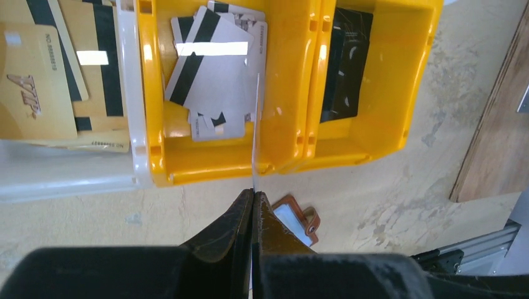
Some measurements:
Cropping away the half of the image with the gold credit card @ (35, 104), which half would be kept, right or left?
right
Should a gripper that must stay clear of the gold credit card @ (35, 104) avoid moving left from the white credit card @ (210, 68), as seen by the camera?
yes
